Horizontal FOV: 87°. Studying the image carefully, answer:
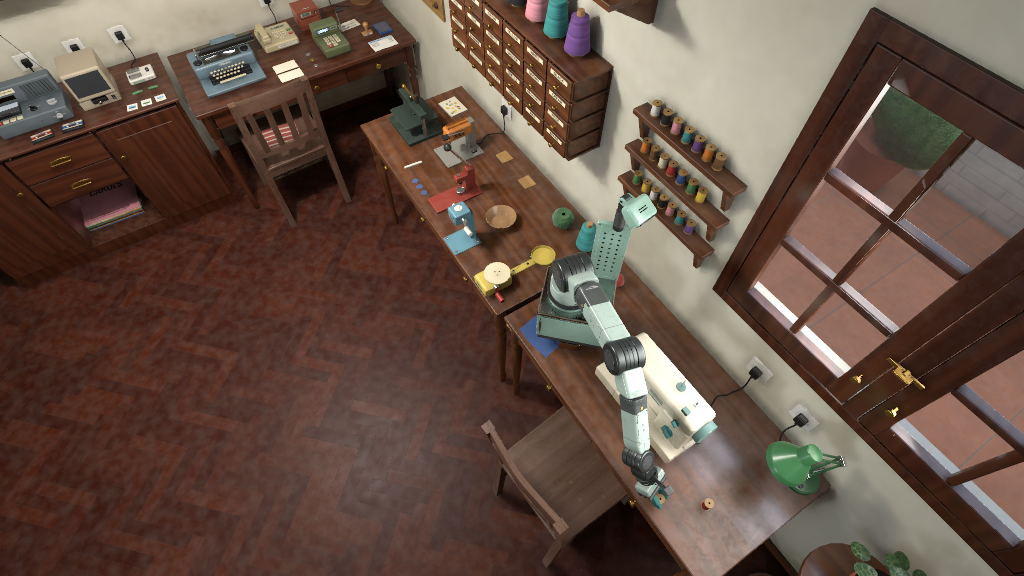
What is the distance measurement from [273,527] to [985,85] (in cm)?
281.1

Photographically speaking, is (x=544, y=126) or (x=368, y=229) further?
(x=368, y=229)

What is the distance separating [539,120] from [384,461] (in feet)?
5.642

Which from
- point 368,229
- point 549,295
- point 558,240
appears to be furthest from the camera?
point 368,229

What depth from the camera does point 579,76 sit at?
1.790 m

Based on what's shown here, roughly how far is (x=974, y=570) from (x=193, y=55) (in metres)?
3.907

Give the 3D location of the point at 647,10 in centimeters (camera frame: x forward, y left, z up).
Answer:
(152.5, -38.0, 77.8)

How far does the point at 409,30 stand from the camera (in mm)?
3313

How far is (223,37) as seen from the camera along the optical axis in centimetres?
302.5

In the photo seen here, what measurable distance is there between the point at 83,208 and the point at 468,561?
306.5 centimetres

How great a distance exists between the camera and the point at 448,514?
2476 millimetres

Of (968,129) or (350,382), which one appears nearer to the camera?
(968,129)

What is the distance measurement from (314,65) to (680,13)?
7.497 feet

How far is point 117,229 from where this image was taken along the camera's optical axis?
10.736 ft

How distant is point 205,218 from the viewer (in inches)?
135.32

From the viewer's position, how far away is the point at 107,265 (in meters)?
3.237

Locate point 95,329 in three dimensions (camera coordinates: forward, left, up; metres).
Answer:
(3.000, 2.298, -0.229)

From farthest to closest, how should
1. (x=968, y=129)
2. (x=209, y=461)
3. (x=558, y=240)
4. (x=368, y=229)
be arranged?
(x=368, y=229)
(x=209, y=461)
(x=558, y=240)
(x=968, y=129)

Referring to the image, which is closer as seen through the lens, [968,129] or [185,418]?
[968,129]

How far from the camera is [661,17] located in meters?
1.540

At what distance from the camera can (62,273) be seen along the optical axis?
3.205 m

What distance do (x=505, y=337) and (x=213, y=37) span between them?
253.0cm

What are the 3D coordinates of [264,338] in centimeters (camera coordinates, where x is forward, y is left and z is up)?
(296.9, 135.2, -27.6)
